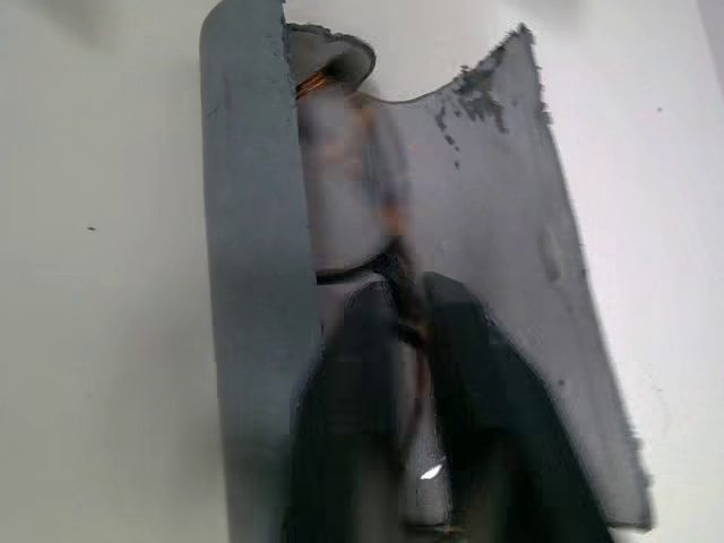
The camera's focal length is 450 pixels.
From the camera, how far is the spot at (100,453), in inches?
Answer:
That's 4.0 inches.
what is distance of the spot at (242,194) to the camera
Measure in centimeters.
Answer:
I'd say 9.7 centimeters.
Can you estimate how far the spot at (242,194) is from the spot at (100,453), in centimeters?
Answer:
~6.8 centimeters
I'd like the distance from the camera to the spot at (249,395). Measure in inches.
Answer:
It's roughly 3.2 inches from the lens.
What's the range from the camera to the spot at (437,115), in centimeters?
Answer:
Its depth is about 16.2 centimeters.
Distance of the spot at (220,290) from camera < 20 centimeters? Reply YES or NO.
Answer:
YES.
